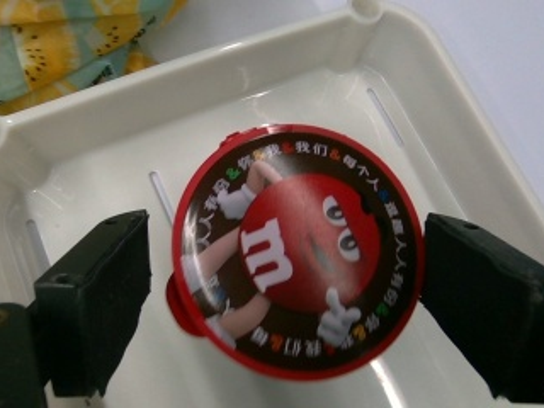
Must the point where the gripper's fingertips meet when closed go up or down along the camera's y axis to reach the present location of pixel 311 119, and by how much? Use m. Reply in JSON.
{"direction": "up", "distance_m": 0.049}

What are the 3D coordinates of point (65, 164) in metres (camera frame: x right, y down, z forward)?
(-0.093, -0.018, 0.160)

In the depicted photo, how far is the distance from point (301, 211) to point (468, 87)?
0.12 meters

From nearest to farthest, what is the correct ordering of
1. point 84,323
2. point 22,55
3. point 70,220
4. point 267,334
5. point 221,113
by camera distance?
point 84,323, point 267,334, point 22,55, point 70,220, point 221,113

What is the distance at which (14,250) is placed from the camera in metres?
0.14

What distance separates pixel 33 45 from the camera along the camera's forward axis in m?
0.12

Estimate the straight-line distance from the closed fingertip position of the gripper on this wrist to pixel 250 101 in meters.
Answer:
0.09

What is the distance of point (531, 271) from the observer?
0.230ft

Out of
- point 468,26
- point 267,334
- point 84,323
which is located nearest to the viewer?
point 84,323

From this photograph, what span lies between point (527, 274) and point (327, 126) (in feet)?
0.43

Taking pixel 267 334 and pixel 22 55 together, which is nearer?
pixel 267 334

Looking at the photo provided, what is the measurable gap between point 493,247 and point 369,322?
32 millimetres

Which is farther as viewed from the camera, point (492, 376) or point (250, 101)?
point (250, 101)

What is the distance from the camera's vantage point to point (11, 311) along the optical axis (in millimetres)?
60

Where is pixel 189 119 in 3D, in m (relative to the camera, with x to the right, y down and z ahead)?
(-0.040, -0.041, 0.177)

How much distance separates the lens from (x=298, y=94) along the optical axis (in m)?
0.19

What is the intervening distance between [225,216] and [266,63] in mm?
113

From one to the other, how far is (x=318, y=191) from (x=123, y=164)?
0.11 meters

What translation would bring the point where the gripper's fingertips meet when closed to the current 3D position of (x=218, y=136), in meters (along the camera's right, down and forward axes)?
(-0.027, -0.039, 0.065)

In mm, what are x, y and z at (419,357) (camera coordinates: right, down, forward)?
(65, 68, 168)

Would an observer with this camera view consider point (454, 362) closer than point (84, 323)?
No

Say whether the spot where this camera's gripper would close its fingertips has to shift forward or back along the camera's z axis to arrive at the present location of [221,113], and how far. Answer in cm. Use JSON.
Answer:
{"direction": "forward", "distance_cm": 6.8}

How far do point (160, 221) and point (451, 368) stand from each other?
5.71 inches

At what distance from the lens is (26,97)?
0.14 metres

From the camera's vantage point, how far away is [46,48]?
4.99 inches

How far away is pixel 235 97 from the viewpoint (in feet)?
0.60

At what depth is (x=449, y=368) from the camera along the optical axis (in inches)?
6.65
